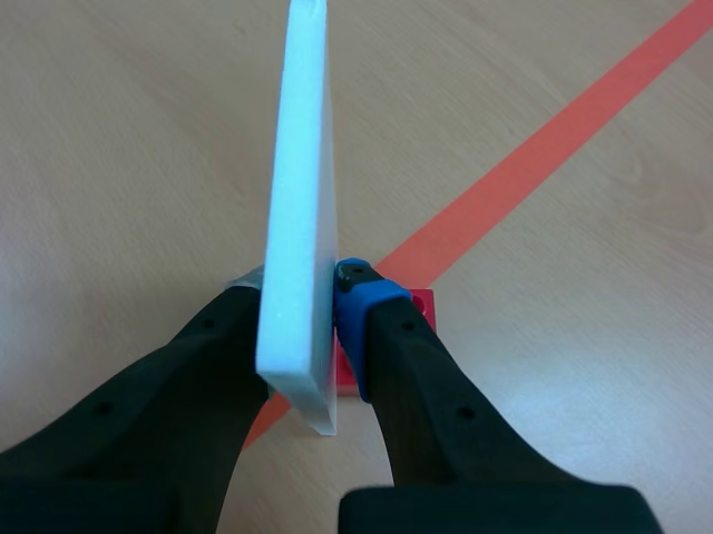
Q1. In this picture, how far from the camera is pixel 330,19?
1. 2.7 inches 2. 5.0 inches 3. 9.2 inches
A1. 3

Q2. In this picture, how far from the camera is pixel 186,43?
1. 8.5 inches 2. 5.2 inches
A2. 1

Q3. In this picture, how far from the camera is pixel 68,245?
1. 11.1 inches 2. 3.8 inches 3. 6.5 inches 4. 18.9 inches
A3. 3

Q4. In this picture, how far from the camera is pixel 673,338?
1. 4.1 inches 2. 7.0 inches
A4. 2

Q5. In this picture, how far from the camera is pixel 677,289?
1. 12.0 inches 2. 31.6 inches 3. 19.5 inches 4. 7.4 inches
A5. 4

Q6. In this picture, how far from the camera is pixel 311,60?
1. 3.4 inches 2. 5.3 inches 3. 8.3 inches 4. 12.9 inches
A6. 1

